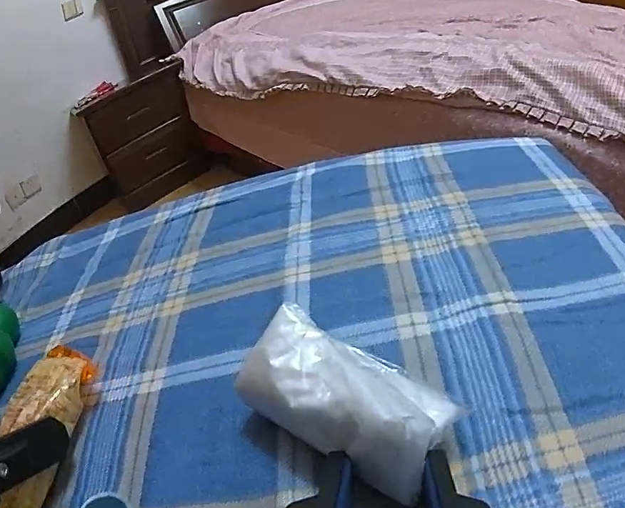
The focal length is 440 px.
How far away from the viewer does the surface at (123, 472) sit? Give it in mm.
143 mm.

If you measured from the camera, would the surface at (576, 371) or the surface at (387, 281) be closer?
The surface at (576, 371).

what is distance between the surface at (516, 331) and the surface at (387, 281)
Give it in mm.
60 mm.

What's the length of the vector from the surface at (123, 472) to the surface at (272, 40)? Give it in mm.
1450 mm.

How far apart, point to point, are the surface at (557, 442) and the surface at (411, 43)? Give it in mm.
937 mm.

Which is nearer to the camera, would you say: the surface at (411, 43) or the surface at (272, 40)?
The surface at (411, 43).

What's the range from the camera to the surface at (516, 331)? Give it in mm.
148 mm.

